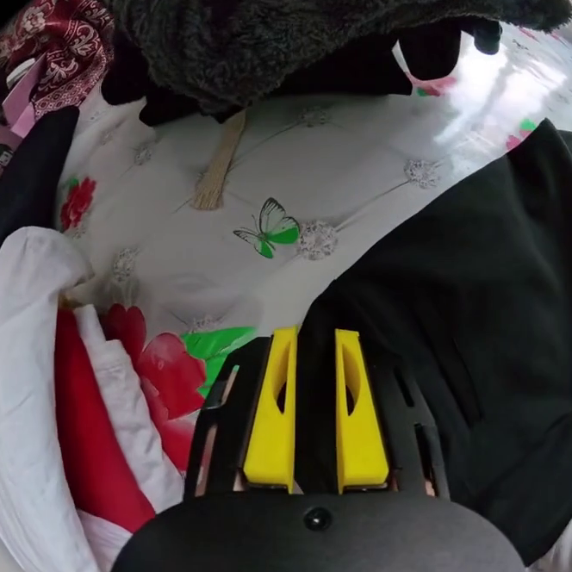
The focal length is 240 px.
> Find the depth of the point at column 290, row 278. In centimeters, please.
19.5 centimetres
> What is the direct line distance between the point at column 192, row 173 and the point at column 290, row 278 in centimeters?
15.5 centimetres
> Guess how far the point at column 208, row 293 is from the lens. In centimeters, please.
20.5 centimetres
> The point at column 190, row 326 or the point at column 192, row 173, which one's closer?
The point at column 190, row 326
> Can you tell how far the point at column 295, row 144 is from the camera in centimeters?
21.8 centimetres
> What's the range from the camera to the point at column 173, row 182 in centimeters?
23.6 centimetres
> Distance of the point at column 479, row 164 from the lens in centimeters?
18.5 centimetres
